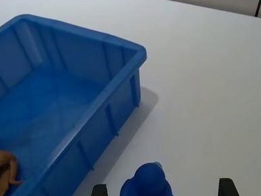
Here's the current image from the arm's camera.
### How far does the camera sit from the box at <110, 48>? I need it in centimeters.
Close to 30.7 centimeters.

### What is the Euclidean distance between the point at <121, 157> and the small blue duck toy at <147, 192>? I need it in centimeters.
roughly 7.8 centimeters

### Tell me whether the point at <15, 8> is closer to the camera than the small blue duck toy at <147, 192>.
No.

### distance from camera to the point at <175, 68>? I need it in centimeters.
37.8 centimeters or so.

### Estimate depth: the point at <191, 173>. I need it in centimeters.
Roughly 26.3 centimeters.

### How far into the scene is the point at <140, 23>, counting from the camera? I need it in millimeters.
About 462 millimeters.

